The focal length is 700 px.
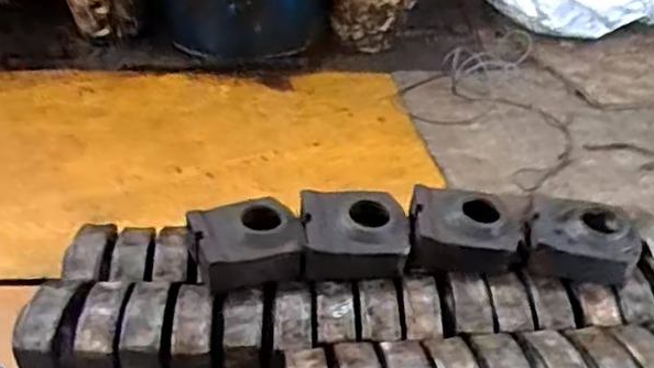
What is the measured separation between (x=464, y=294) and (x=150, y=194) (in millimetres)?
924

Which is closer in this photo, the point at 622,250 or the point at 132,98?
the point at 622,250

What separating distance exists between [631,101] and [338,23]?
1.05m

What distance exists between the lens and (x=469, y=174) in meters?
1.96

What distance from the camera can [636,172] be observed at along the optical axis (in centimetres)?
203.9

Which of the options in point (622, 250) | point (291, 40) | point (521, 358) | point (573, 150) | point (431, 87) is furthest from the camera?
point (291, 40)

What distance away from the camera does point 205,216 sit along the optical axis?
1271mm

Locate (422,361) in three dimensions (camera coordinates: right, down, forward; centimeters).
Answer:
(15.0, 28.0, 110.7)

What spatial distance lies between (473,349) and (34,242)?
3.461ft

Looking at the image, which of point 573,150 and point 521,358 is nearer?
point 521,358

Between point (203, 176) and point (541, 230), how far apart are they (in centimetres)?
93.4

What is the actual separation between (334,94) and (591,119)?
0.85m

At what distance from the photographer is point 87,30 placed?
2555 millimetres

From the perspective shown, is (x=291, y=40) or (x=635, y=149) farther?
(x=291, y=40)

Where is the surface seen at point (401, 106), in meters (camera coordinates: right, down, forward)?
(0.242, -0.252, 2.288)

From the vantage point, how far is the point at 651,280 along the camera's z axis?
1.29 metres

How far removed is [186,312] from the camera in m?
1.17

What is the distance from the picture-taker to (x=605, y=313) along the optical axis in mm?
1233

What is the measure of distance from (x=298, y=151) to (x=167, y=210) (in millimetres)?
426

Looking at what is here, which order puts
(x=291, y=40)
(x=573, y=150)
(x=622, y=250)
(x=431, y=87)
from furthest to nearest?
(x=291, y=40)
(x=431, y=87)
(x=573, y=150)
(x=622, y=250)

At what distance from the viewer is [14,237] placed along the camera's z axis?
1.63 meters

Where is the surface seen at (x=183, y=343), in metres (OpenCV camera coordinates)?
(-0.233, 0.258, 1.144)

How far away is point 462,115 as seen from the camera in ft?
7.48
